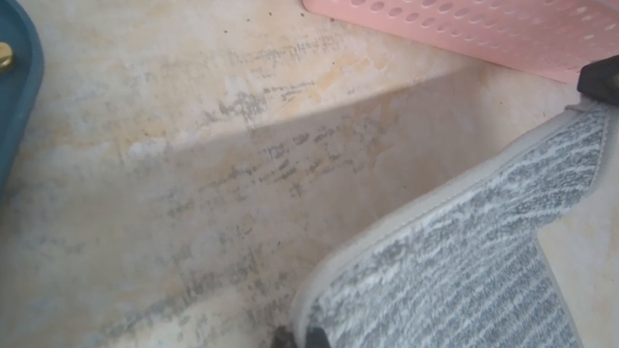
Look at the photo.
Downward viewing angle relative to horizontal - 62°
